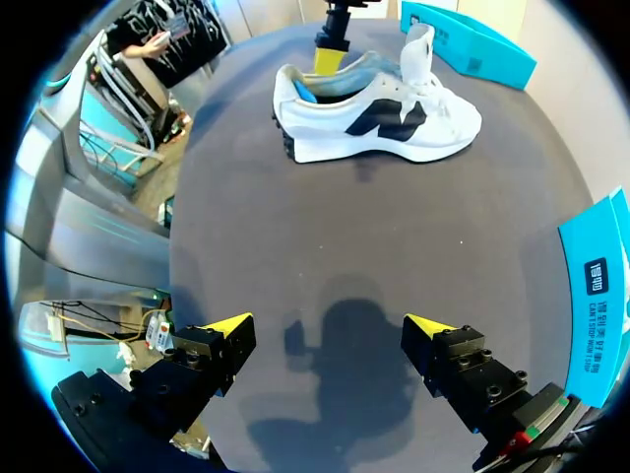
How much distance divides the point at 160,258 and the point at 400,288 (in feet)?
2.116

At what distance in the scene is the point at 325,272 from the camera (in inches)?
8.75

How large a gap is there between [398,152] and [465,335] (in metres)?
0.236

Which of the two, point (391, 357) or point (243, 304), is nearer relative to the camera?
point (391, 357)

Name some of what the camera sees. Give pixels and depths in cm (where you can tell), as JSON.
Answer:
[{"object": "table", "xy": [325, 227], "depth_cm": 23.5}, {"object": "insole", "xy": [306, 94]}, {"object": "shoe", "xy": [379, 122], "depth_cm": 20.2}, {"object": "tongue", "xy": [422, 44]}]

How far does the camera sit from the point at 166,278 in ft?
1.673

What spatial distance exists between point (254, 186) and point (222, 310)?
0.552ft

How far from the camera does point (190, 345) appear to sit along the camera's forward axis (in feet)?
0.200

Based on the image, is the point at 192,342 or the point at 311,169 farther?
the point at 311,169

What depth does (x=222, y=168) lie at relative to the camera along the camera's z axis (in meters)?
0.281

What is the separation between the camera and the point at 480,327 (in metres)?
0.182

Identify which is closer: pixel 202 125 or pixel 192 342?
pixel 192 342

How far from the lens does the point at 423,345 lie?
0.080 meters

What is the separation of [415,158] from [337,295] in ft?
0.652

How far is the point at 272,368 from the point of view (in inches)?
7.89

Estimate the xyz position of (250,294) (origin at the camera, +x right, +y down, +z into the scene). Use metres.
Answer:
(-0.092, 0.060, 0.226)

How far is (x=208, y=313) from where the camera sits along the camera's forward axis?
0.737 feet

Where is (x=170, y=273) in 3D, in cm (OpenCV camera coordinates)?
(-24.2, 4.7, 24.7)
